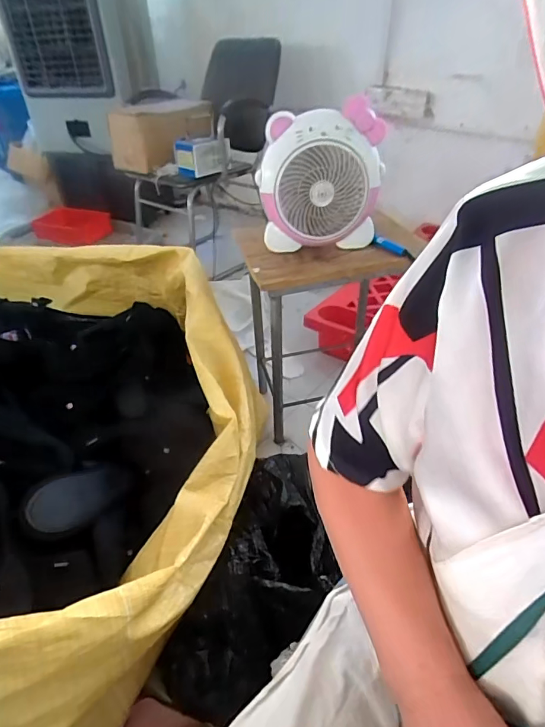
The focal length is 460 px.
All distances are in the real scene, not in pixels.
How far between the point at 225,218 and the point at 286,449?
182.1cm

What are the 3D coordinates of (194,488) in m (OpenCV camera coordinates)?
(-0.122, 0.195, 0.702)

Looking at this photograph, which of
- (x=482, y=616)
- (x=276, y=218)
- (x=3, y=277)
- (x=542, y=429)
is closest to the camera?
(x=542, y=429)

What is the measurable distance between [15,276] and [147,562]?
122.1 centimetres

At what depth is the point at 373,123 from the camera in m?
0.93

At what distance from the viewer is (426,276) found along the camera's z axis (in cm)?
25.8

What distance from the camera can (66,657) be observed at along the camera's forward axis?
472mm

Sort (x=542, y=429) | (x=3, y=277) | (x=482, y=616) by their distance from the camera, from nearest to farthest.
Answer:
1. (x=542, y=429)
2. (x=482, y=616)
3. (x=3, y=277)

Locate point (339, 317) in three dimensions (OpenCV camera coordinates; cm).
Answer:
(21.9, -14.9, 152.8)

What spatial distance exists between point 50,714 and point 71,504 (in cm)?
28.5

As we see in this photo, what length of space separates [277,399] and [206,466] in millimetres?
423

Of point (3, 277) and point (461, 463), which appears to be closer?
point (461, 463)

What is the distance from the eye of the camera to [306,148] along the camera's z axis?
92.8cm

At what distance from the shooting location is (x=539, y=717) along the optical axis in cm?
27.8

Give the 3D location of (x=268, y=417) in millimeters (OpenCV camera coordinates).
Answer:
(-11, 147, 1229)

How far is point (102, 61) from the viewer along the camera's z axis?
2352 millimetres

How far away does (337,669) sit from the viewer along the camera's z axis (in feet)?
1.35

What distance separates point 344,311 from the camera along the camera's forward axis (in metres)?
1.55

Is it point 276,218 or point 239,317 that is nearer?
point 276,218

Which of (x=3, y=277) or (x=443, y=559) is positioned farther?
(x=3, y=277)

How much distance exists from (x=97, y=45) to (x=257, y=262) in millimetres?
2024

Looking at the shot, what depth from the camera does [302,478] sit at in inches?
36.08

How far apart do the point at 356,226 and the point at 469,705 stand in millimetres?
882
